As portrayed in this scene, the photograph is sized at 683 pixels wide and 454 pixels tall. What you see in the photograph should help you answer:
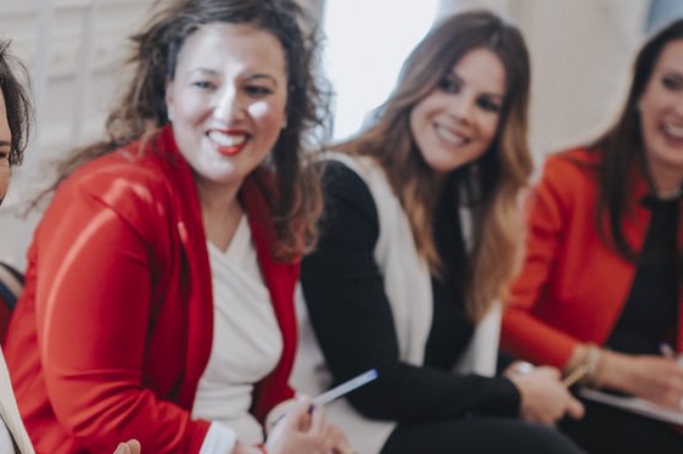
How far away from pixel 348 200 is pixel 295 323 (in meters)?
0.34

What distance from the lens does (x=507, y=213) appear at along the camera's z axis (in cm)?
287

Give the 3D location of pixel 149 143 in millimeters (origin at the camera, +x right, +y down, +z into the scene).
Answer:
(-309, -135, 2304)

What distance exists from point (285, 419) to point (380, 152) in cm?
77

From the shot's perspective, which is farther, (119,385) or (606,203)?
(606,203)

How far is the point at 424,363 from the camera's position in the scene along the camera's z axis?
2.81 m

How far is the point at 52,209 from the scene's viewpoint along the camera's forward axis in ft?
7.22

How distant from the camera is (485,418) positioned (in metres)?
2.62

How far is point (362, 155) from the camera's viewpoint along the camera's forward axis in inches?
111

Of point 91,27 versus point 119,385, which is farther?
point 91,27

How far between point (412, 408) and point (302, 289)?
0.96ft

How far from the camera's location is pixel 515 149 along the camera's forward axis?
2.88 m

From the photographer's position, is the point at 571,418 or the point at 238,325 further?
the point at 571,418

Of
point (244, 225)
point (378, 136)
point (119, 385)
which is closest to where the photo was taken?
point (119, 385)

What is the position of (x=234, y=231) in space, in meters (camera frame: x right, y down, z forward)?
(-0.18, 0.01, 2.39)

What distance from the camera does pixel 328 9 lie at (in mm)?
4534

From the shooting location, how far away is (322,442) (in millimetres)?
2220

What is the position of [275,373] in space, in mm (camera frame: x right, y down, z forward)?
(-110, 244, 2402)

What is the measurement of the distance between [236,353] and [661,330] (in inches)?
50.4

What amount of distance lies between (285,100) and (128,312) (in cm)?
51

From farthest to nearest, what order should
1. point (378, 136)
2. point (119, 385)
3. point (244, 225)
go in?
point (378, 136), point (244, 225), point (119, 385)

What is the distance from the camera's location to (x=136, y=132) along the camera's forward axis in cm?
239

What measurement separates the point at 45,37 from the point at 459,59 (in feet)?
2.73
